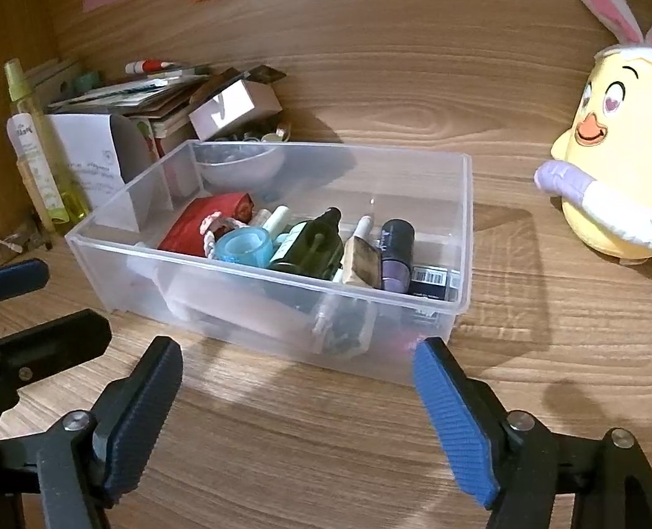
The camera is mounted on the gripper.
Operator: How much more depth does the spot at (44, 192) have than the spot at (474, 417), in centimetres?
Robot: 26.1 cm
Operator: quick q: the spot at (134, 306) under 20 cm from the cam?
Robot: no
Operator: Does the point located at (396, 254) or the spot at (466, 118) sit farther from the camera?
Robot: the spot at (466, 118)
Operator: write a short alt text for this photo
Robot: a clear plastic bin of small bottles and tubes on a wooden surface, with gripper jaws in front and a yellow duck-like toy to the right.
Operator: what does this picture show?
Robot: it shows black and blue gripper jaws in front of a see-through bin of small items, with a cluttered pile behind it and a yellow toy off to the side.
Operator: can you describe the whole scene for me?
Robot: a clear plastic bin sits on a wood-grain surface, holding a red pouch, a green bottle, a light blue round item and some other small bottles and tubes. behind it on the left are a yellow-green spray bottle, papers and a small white box, and a yellow duck-like toy with bunny ears stands on the right. black gripper jaws with blue pads reach in from the bottom of the view.
